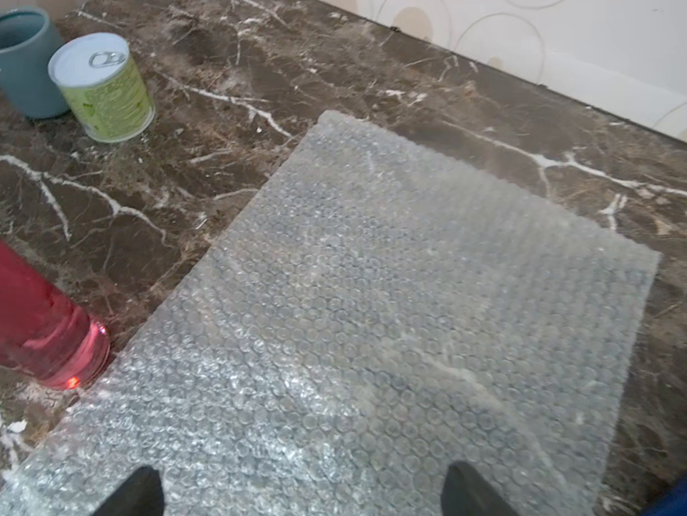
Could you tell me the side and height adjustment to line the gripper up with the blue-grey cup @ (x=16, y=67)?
Left 27.2 cm, up 8.6 cm.
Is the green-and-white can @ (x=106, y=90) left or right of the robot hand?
Left.
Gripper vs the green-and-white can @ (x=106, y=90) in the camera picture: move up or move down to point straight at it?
Up.
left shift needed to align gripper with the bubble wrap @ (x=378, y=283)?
No.
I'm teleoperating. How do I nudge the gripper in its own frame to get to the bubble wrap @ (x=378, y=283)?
Right 5.7 cm, down 5.5 cm, forward 20.0 cm.
